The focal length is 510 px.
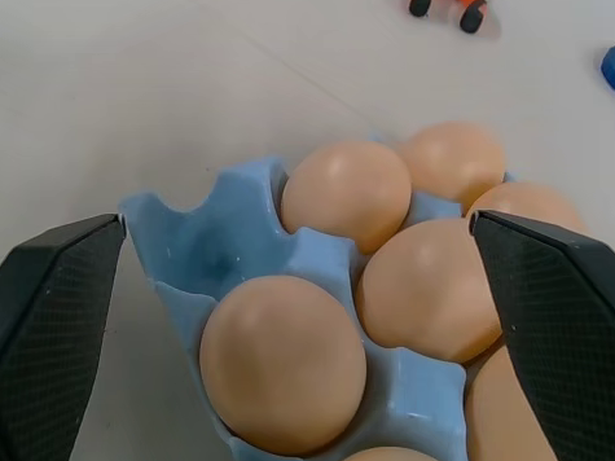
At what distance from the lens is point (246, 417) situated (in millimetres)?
123

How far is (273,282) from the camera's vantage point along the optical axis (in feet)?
0.466

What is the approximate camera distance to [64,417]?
0.071m

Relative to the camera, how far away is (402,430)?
127 millimetres

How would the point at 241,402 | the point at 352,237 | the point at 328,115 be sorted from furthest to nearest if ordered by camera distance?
the point at 328,115
the point at 352,237
the point at 241,402

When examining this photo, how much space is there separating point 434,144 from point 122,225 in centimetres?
13.8

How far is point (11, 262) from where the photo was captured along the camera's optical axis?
0.071 metres

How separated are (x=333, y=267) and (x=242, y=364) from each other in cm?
4.8

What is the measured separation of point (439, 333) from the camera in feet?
0.471

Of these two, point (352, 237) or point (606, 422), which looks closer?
point (606, 422)

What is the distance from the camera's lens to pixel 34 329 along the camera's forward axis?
6.3 cm

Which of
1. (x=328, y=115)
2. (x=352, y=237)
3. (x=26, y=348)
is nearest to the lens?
(x=26, y=348)

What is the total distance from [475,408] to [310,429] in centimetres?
4.3

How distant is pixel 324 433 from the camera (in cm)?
12.6

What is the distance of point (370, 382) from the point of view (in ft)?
0.447

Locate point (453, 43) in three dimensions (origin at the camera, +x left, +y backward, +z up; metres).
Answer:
(-0.108, -0.376, 0.138)

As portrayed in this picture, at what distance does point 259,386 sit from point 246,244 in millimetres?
70

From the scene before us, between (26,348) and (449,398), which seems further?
(449,398)

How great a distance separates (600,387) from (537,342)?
0.045ft

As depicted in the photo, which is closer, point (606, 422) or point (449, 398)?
point (606, 422)

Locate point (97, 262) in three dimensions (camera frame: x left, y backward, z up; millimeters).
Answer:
(36, -86, -5)

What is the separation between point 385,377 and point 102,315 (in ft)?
0.249

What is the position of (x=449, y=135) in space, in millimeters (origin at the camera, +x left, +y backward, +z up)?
(-56, -205, 38)
